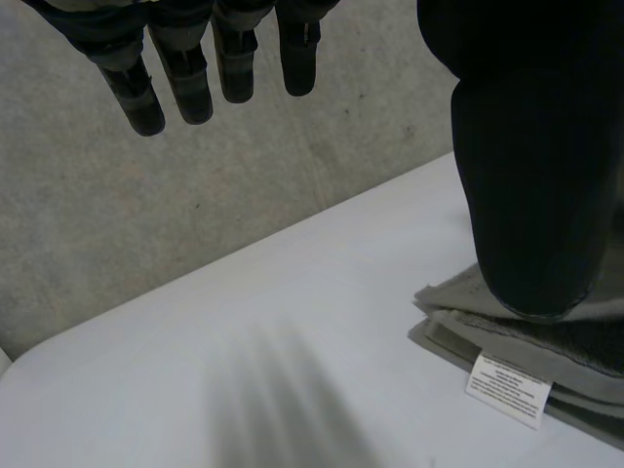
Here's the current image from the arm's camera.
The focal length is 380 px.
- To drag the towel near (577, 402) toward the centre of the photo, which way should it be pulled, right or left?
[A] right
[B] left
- B
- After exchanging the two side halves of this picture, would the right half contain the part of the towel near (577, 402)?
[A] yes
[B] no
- B
